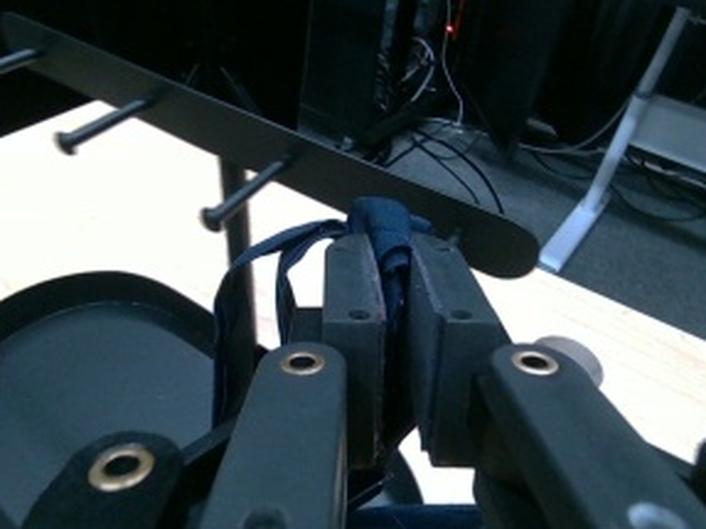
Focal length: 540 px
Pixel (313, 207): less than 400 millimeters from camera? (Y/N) N
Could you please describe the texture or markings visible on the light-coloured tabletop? The tabletop has a pale, faint wood-grain look.
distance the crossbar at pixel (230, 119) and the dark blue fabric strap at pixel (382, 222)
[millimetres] It comes to 100 millimeters.
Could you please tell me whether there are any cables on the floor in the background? Yes, there are several cables lying on the floor in the background.
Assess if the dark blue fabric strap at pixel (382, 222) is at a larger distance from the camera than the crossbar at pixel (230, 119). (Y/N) N
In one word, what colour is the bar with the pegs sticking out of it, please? Black
